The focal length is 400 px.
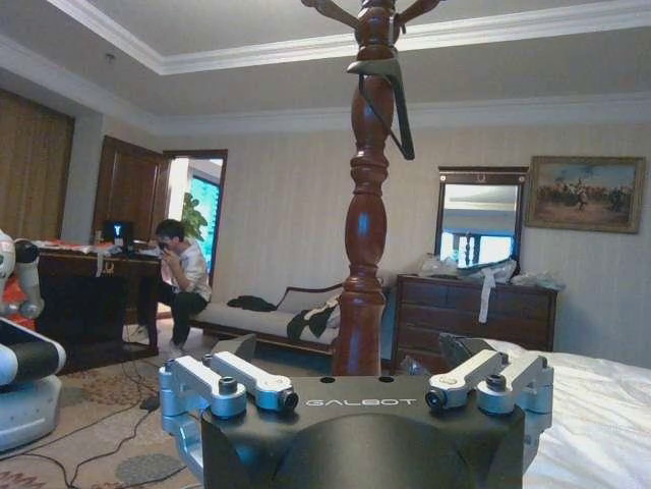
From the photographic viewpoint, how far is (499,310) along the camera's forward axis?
2.984m

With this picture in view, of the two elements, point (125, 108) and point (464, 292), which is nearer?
point (464, 292)

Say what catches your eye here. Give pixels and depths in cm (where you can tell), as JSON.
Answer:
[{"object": "thin grey clothes hanger", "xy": [393, 103]}, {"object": "wooden stand", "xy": [362, 255], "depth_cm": 75.2}]

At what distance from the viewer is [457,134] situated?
3658 millimetres

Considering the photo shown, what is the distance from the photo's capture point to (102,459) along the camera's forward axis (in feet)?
5.381

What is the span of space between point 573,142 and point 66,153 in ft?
17.126

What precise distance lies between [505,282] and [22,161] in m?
4.816

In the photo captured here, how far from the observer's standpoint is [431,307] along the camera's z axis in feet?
10.358

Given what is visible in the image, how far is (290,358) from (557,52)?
3.208m

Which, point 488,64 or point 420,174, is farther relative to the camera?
point 420,174

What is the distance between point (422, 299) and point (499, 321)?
0.587m

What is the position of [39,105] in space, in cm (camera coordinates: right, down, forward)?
(-307.9, -154.8, 425.8)

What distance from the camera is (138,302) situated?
3.340 metres

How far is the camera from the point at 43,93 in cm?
380.5

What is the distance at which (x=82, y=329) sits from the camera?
2.837 metres

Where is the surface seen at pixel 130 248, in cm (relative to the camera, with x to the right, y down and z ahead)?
(-150.6, -1.4, 307.0)

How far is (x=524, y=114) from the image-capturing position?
346.8cm

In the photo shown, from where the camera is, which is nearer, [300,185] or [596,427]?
[596,427]
